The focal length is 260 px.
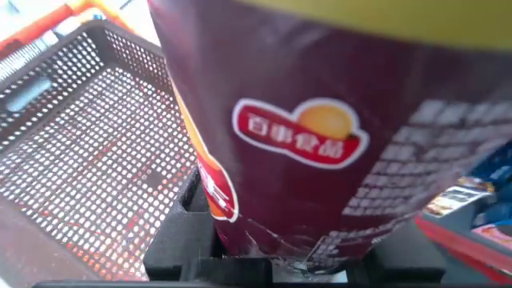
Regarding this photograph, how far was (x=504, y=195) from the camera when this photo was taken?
0.607 meters

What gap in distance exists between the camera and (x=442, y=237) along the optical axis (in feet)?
2.264

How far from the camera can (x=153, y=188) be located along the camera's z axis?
0.404m

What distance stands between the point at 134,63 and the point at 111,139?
145 mm

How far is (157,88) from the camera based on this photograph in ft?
1.530

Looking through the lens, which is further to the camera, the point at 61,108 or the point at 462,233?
the point at 462,233

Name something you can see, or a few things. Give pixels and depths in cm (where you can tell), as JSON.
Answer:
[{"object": "chip can", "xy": [321, 160]}, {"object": "perforated basket", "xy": [80, 160], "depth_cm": 41.0}]

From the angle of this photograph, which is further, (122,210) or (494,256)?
(494,256)

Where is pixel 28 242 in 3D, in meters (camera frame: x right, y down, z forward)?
(-0.301, 0.125, 0.346)

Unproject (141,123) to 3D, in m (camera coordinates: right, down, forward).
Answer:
(-0.191, -0.043, 0.440)

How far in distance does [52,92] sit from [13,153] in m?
0.114

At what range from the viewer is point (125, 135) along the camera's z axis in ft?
1.409

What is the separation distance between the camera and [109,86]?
461 millimetres

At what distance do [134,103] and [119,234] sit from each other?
0.217 m

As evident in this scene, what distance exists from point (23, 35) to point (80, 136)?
0.569ft

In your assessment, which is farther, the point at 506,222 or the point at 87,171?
the point at 506,222

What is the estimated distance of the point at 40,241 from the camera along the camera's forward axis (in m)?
0.354

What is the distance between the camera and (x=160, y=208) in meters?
0.393
